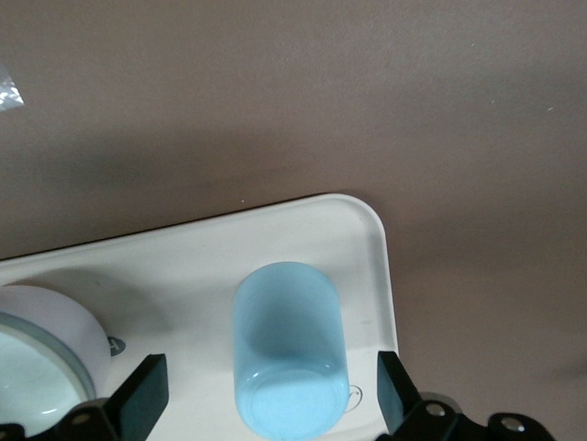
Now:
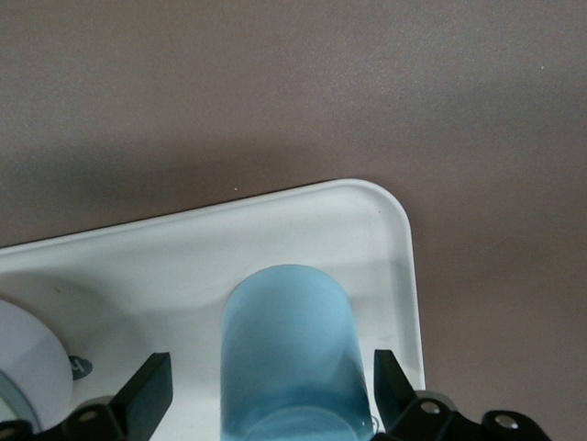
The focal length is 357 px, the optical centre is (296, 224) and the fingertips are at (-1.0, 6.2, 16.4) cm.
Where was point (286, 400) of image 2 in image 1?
[283, 365]
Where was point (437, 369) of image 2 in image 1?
[410, 347]
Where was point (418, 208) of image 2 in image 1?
[392, 215]
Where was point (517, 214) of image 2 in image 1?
[476, 220]
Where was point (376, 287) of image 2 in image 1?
[358, 279]
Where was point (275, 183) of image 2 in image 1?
[274, 195]
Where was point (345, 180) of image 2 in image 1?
[331, 195]
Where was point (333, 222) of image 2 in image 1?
[322, 228]
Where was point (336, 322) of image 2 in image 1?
[323, 307]
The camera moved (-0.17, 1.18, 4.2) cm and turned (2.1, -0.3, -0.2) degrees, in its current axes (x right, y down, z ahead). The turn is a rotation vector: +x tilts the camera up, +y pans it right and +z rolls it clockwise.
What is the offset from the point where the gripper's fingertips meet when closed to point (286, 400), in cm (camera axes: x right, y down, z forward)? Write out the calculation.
Same point in image 1: (283, 365)
Lens distortion: small
Without the rotation = (283, 365) rotated by (-2.1, 0.3, 0.2) degrees = (284, 380)
Shift in y = 380 - 400 = -20 px
Pixels from centre = 380 - 224 = 156 px
Depth = (focal length * move down - pixels from centre * move ahead) / shift = (357 * 1.18 - 156 * 4.2) / (-20) = (421.26 - 655.2) / (-20) = -233.94 / (-20) = 11.7 cm
Right of the camera = (x - centre x) * depth / focal length = (286 - 296) * 11.7 / 357 = -0.3 cm
Down from the camera = (y - centre y) * depth / focal length = (400 - 224) * 11.7 / 357 = 5.8 cm
Offset = (right, down, depth) - fingertips = (-0.3, 5.8, 11.7) - (-1.0, 6.2, 16.4) = (0.7, -0.4, -4.7) cm
Between the fingers? maybe
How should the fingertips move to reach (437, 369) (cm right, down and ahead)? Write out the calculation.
Same point in image 1: (410, 347)
Lens distortion: small
Without the rotation = (410, 347) rotated by (-2.1, 0.3, 0.2) degrees = (413, 362)
Shift in x = 413 - 437 = -24 px
Pixels from centre = 413 - 296 = 117 px
Depth = (focal length * move right - pixels from centre * move ahead) / shift = (357 * (-0.17) - 117 * 4.2) / (-24) = (-60.69 - 491.4) / (-24) = -552.09 / (-24) = 23.0 cm
Right of the camera: about 9.2 cm
Down from the camera: about 9.5 cm
Offset = (right, down, depth) - fingertips = (9.2, 9.5, 23.0) - (-1.0, 6.2, 16.4) = (10.2, 3.3, 6.6) cm
Between the fingers? no
